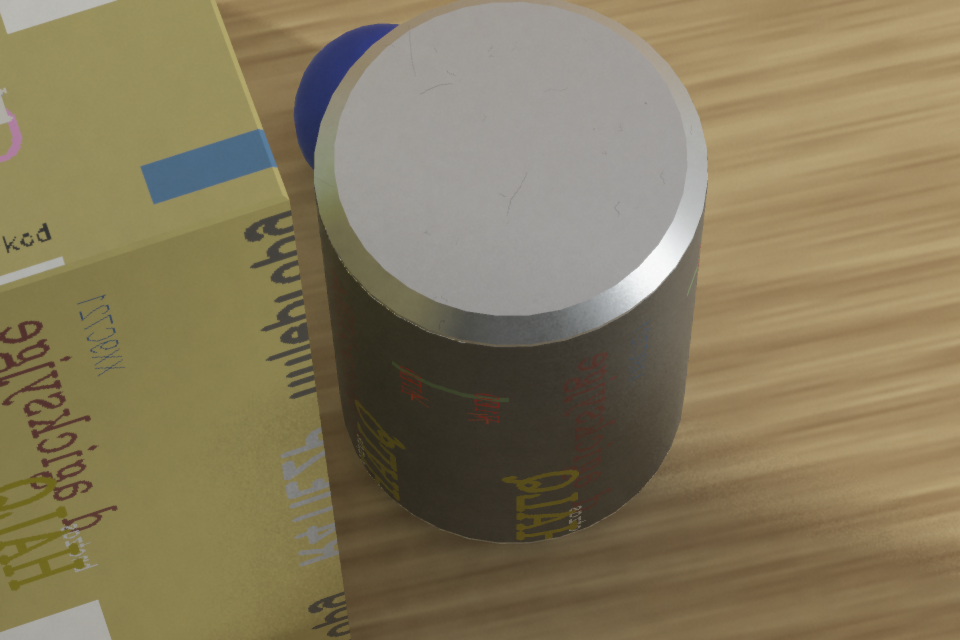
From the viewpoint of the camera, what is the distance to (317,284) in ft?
2.425

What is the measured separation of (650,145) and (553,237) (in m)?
0.026

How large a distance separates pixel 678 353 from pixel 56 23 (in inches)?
7.46

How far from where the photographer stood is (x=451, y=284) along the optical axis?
0.617 m

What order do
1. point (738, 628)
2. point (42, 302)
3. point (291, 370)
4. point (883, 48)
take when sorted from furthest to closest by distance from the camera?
point (883, 48) → point (738, 628) → point (291, 370) → point (42, 302)

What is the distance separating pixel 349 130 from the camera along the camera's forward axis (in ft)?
2.069

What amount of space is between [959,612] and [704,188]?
0.129 m

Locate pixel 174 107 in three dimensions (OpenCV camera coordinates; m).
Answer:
(-0.047, -0.032, 0.515)

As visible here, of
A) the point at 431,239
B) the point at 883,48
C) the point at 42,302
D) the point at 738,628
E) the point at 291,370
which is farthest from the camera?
the point at 883,48

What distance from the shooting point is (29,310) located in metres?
0.511

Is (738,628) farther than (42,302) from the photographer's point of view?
Yes

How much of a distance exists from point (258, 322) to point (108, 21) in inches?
2.20

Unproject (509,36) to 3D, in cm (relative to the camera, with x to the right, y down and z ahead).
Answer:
(0.6, -5.4, 63.9)

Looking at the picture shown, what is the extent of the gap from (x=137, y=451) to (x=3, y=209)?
0.248ft

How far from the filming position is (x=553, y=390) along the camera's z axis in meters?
0.637

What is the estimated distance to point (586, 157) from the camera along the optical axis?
0.628 metres

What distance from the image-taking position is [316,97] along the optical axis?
721mm

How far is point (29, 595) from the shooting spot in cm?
61.1

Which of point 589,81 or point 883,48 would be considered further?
point 883,48

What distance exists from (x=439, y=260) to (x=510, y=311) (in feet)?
0.055

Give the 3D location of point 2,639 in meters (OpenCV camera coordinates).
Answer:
(-0.089, 0.059, 0.625)

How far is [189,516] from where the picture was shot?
1.982ft
